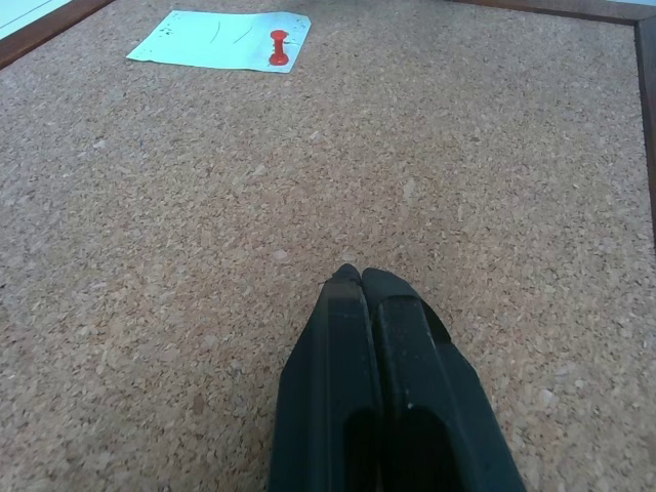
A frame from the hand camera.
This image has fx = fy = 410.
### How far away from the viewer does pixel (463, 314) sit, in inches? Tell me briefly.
Pixel (463, 314) lies at roughly 4.0 inches from the camera.

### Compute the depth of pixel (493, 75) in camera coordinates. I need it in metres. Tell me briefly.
Pixel (493, 75) appears at a camera distance of 0.165 metres.

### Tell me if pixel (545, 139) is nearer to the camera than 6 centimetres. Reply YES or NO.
NO.

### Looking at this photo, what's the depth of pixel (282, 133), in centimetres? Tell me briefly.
Seen from the camera, pixel (282, 133) lies at a depth of 14.5 centimetres.

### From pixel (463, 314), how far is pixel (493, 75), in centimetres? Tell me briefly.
As the crow flies, pixel (463, 314) to pixel (493, 75) is 11.5 centimetres.

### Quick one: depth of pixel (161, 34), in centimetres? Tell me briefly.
In camera coordinates, pixel (161, 34) has a depth of 19.3 centimetres.

